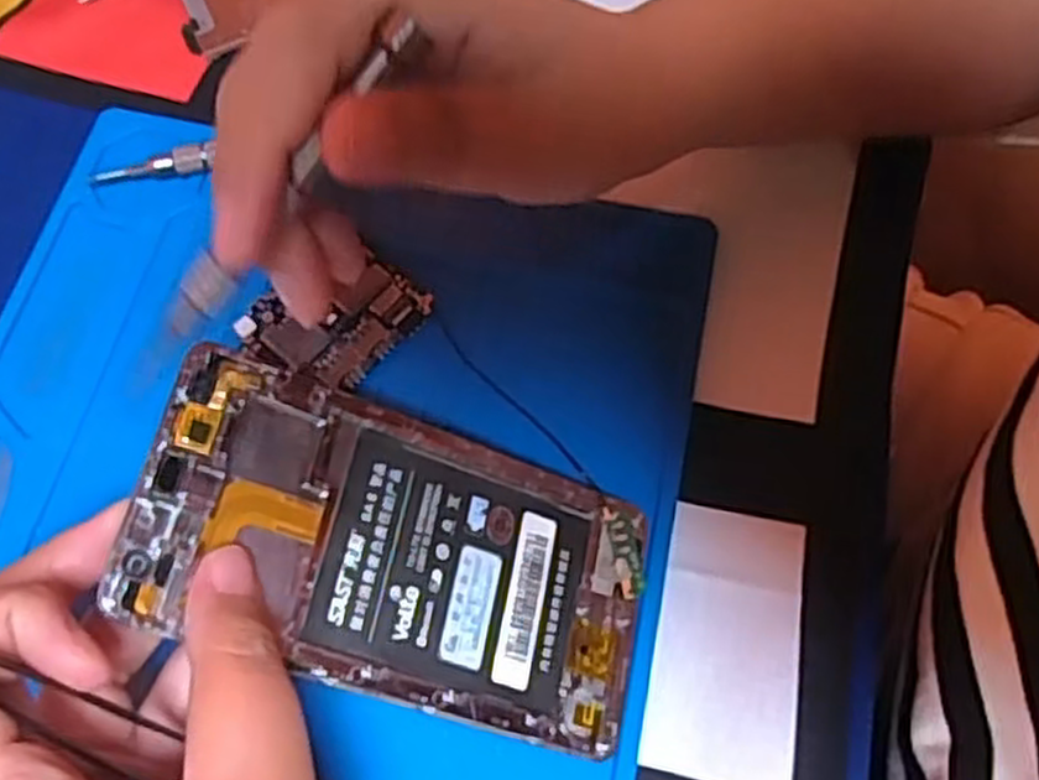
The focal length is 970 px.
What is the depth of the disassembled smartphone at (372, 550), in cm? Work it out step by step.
Opposite edges: (138, 480), (637, 623)
Actual size across the view ≈ 13.5 cm
Size in the image = √((637 − 138)² + (623 − 480)²) = 519 px
Distance from the camera = focal length × actual size / size in the image = 970 × 13.5 / 519 = 25.2 cm
